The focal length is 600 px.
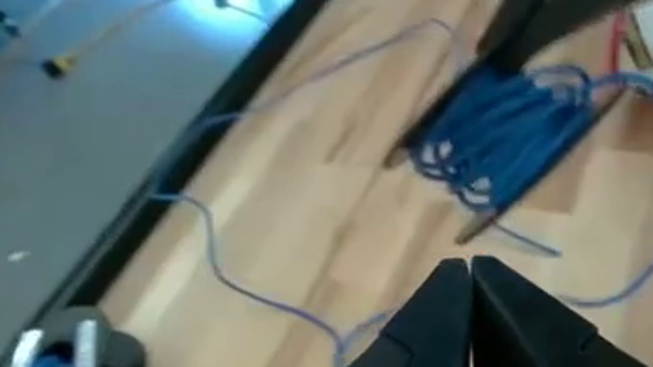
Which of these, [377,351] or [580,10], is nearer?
[377,351]

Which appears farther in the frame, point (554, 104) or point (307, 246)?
point (307, 246)

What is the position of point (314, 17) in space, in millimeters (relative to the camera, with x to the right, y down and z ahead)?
(-9, -151, 551)

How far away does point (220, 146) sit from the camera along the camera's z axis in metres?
0.474

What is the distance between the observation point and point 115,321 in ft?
1.280

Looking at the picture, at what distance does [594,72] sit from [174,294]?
1.010 ft

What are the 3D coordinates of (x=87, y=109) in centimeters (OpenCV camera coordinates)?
(-85.1, -26.6, 228.2)

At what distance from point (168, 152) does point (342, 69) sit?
0.148 metres

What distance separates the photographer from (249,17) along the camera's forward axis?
2.353 m

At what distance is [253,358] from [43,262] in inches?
63.64

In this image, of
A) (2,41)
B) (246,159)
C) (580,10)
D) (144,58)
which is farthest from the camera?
(2,41)

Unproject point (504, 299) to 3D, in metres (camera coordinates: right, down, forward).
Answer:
(0.025, 0.016, 0.082)

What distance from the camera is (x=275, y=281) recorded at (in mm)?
364

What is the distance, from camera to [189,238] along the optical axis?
41.7cm

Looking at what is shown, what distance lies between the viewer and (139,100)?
2200 millimetres

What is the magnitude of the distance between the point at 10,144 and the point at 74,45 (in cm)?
61.4

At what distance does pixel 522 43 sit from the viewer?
0.498 ft

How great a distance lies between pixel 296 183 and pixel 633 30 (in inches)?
9.11

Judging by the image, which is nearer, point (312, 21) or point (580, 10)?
point (580, 10)

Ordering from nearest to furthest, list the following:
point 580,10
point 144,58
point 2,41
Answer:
point 580,10, point 144,58, point 2,41

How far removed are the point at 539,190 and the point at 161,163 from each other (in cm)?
27.0

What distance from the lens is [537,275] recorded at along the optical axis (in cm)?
30.0

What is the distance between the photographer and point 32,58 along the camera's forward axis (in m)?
2.761
